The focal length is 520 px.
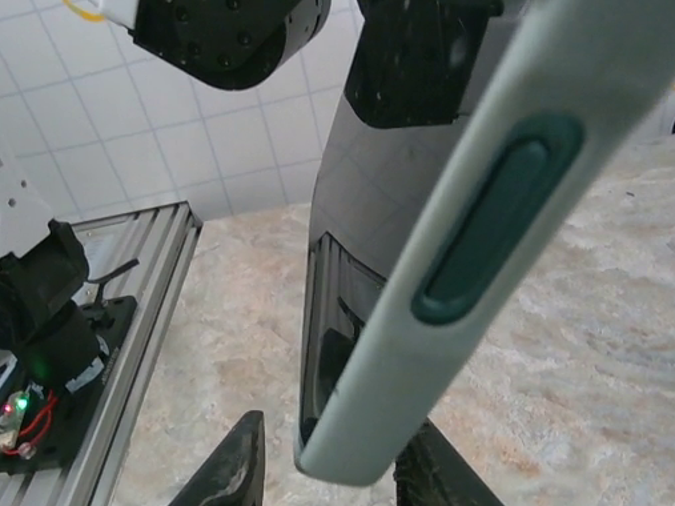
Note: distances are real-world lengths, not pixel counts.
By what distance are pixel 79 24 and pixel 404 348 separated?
2.229ft

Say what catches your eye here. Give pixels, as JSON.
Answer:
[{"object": "case", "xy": [517, 125]}, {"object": "phone glass", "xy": [357, 192]}]

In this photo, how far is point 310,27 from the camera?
0.749 ft

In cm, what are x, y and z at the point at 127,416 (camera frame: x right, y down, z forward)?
(-17.2, 13.3, 42.0)

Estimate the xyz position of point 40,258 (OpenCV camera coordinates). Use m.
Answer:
(-0.228, 0.005, 0.391)

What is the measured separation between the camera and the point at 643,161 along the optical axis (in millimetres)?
598

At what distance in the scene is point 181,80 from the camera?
635 mm

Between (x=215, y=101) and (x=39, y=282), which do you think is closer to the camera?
(x=39, y=282)

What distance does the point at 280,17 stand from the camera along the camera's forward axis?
0.635ft

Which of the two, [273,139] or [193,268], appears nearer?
[193,268]

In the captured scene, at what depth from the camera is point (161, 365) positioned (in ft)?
1.517

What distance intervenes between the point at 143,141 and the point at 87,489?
1.468 ft

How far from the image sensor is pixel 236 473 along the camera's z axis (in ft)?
0.227

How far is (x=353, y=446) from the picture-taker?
0.218ft

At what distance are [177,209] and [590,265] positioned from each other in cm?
52.0

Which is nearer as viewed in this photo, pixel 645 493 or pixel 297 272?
pixel 645 493

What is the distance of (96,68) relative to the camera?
62.1 cm

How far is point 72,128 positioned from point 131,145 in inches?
2.98
